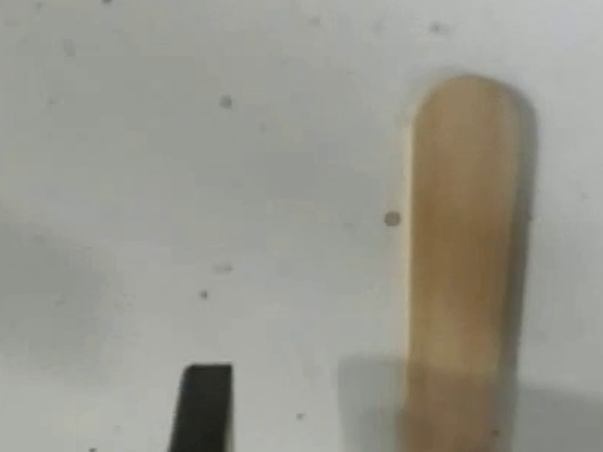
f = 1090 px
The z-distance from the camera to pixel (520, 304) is 17.6 cm.
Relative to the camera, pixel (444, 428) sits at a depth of 18.3 cm.
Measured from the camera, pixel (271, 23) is 15.5 cm away.
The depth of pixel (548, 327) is 17.8 cm.
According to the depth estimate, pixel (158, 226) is 16.5 cm from the camera.
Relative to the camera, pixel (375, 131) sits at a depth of 16.3 cm.
